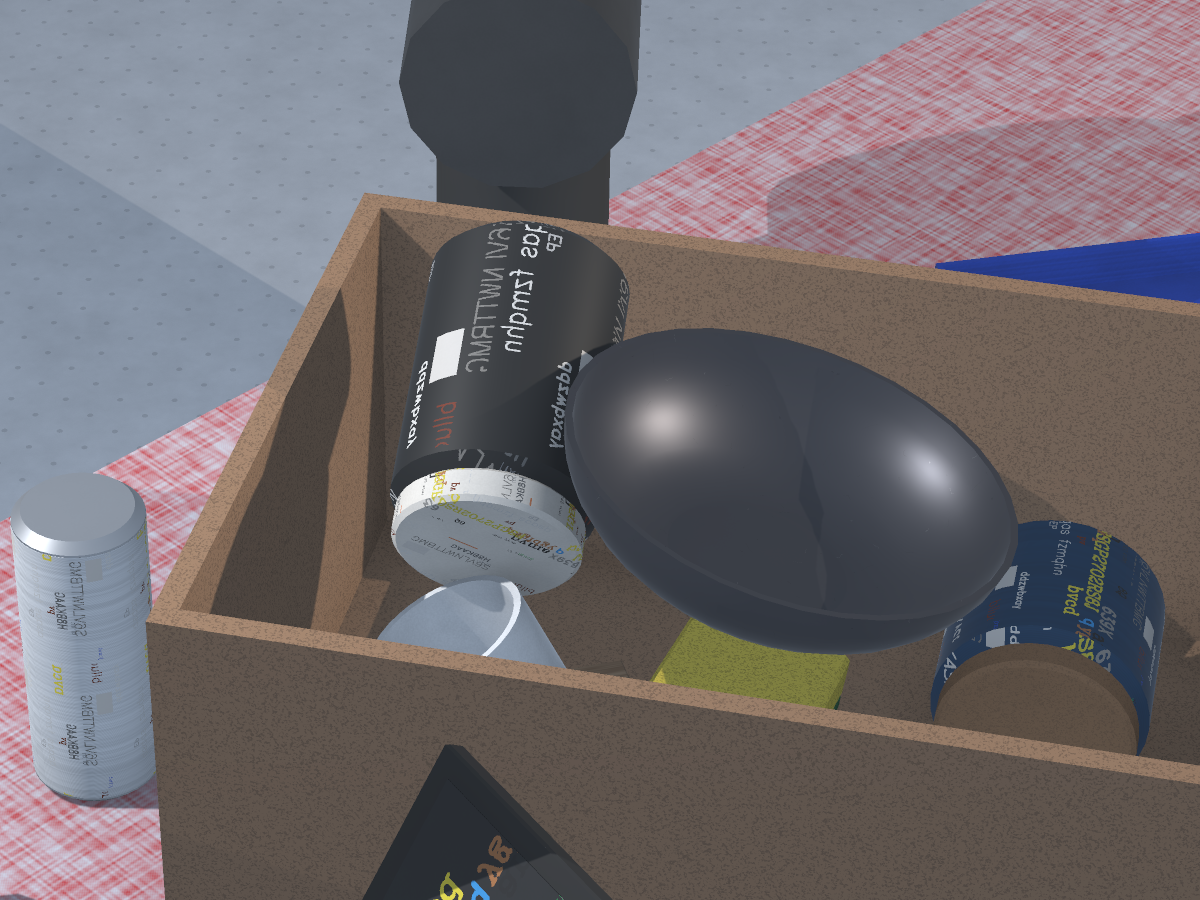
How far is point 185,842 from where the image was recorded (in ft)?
4.47

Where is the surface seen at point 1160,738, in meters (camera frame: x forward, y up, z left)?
(1.518, -0.121, -0.236)

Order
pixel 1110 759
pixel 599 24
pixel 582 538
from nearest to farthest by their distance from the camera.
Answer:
pixel 1110 759
pixel 582 538
pixel 599 24

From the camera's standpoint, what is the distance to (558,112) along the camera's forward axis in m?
1.60

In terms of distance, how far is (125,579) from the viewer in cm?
141.6

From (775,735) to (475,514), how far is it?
0.17 meters

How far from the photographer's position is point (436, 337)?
1.42m

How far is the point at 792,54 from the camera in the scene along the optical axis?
3622mm

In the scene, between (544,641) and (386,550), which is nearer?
(544,641)

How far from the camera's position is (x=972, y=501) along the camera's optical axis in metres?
1.42

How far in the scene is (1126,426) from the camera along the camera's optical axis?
1515 mm

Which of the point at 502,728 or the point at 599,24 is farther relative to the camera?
the point at 599,24

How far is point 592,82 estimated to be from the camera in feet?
5.21

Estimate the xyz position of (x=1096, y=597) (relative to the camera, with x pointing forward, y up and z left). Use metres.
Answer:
(1.456, -0.059, -0.200)

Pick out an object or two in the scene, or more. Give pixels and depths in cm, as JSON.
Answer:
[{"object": "can", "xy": [85, 633], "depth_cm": 142.2}, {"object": "bowl", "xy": [785, 491], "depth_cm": 144.3}]

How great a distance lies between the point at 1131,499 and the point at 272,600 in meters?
0.37

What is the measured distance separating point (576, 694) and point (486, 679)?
33mm

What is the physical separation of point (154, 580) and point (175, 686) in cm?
28.3
